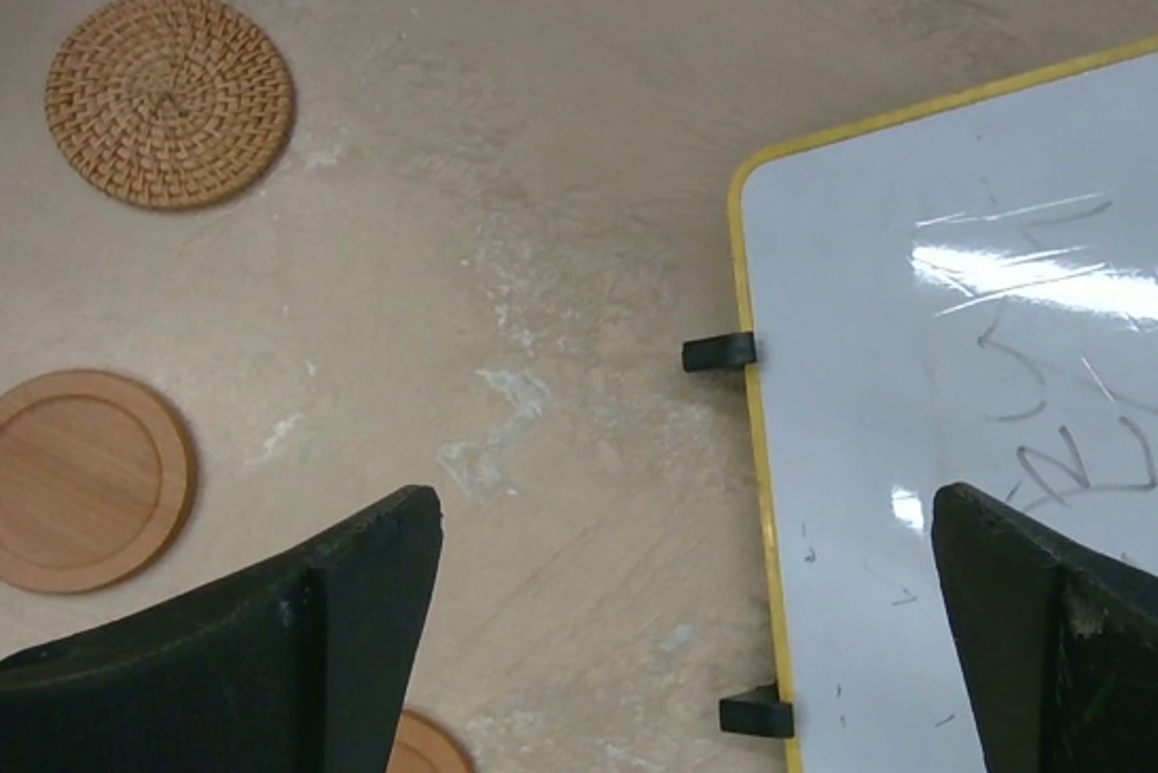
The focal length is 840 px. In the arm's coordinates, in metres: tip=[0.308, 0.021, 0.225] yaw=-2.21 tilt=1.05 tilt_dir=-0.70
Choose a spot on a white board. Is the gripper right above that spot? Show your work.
White board: at (1065, 295)
Spot straight below the gripper: (636, 525)
Error right in the image ≈ 0.147 m
Error up in the image ≈ 0.078 m
Image right, in the arm's axes = (cos(yaw), sin(yaw)) = (cos(-2.21), sin(-2.21)) = (-0.597, -0.803)
Image up, in the arm's axes = (-sin(yaw), cos(yaw)) = (0.803, -0.597)
Move = error right × image right + error up × image up = 0.147 × (-0.597, -0.803) + 0.078 × (0.803, -0.597) = (-0.025, -0.165) m
Target = tip + move = (0.308, 0.021) + (-0.025, -0.165) = (0.283, -0.144) m
Distance to move = √((-0.025)² + (-0.165)²) = 0.167 m
Lined up (within 0.02 m)? 0.167 ≥ 0.02, so no
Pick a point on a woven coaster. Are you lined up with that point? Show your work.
Woven coaster: at (166, 87)
Spot straight below the gripper: (636, 525)
Error right in the image ≈ -0.204 m
Error up in the image ≈ 0.186 m
Image right, in the arm's axes = (cos(yaw), sin(yaw)) = (cos(-2.21), sin(-2.21)) = (-0.597, -0.803)
Image up, in the arm's axes = (-sin(yaw), cos(yaw)) = (0.803, -0.597)
Move = error right × image right + error up × image up = -0.204 × (-0.597, -0.803) + 0.186 × (0.803, -0.597) = (0.271, 0.053) m
Target = tip + move = (0.308, 0.021) + (0.271, 0.053) = (0.579, 0.074) m
Distance to move = √(0.271² + 0.053²) = 0.276 m
Lined up (within 0.02 m)? 0.276 ≥ 0.02, so no
